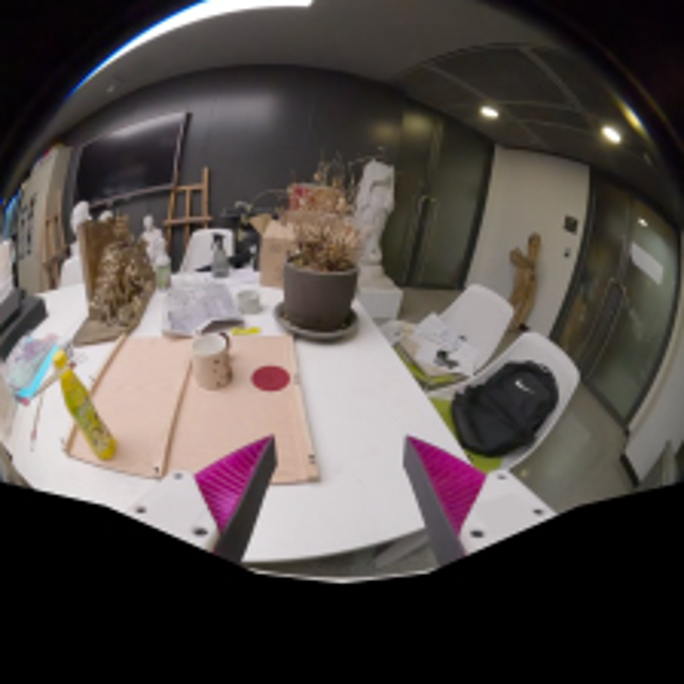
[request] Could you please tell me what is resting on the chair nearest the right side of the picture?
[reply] A black backpack
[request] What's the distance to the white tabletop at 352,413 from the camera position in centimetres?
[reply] It's roughly 55.9 cm from the lens.
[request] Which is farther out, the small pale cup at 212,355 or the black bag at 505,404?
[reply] The black bag, it's more distant.
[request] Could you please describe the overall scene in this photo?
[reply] A white table in a dark-walled room holds a potted plant, a mug, a yellow bottle and a tan mat, among other items. White chairs stand to the right, and pale statues and an easel are visible behind the table. Two gripper fingers with magenta inner surfaces reach in from the bottom.
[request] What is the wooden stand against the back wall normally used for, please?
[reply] Holding a canvas or artwork
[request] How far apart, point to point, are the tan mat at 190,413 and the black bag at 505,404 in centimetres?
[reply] Looks like 99.5 cm.
